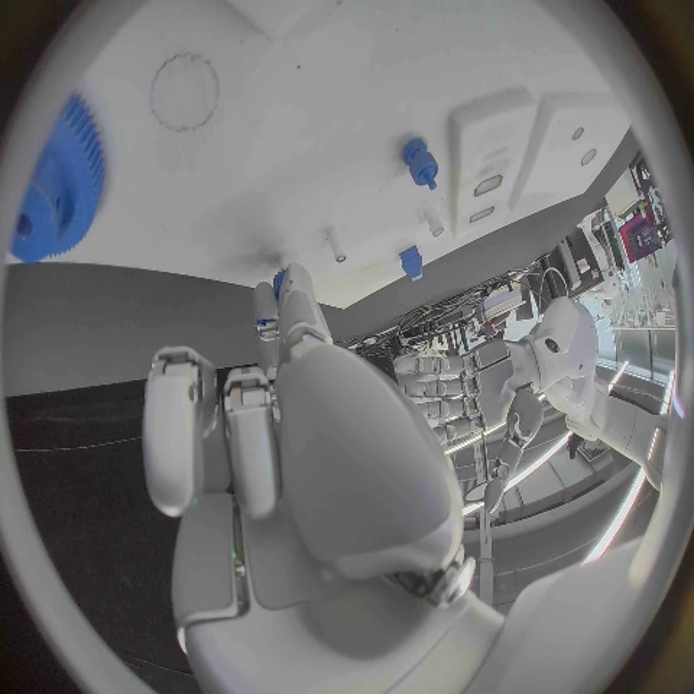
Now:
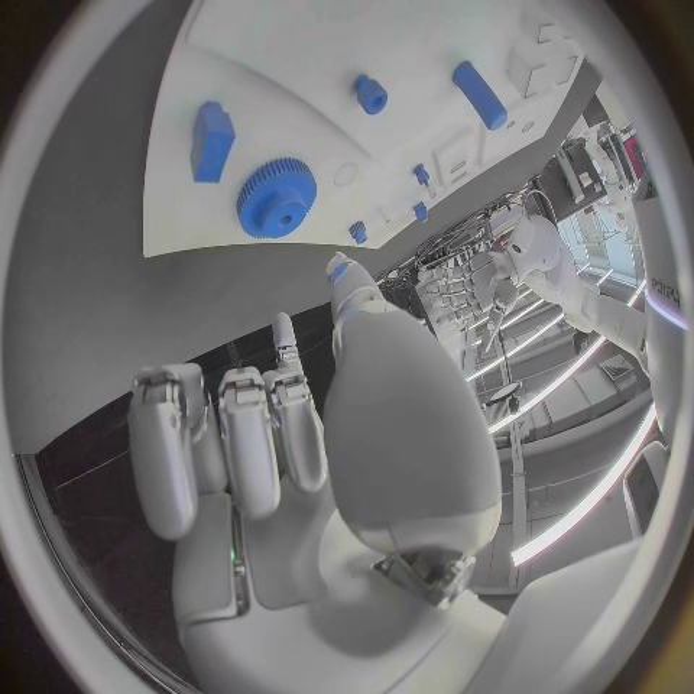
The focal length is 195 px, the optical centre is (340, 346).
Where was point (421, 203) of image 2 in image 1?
[414, 247]
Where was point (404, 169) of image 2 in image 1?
[381, 138]
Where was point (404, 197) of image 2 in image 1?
[382, 223]
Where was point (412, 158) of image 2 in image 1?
[402, 108]
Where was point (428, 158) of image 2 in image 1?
[438, 129]
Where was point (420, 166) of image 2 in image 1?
[418, 144]
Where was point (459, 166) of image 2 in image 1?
[488, 187]
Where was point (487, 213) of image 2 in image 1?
[486, 290]
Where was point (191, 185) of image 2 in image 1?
out of view
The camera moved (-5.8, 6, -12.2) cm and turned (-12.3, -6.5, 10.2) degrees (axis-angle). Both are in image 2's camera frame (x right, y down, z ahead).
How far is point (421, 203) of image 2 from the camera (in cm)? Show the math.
Same point in image 1: (414, 247)
Lens distortion: too large to triangulate
Estimated depth ≈ 26.6 cm
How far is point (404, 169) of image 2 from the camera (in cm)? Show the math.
Same point in image 1: (381, 138)
Lens distortion: too large to triangulate
Estimated depth ≈ 17.3 cm
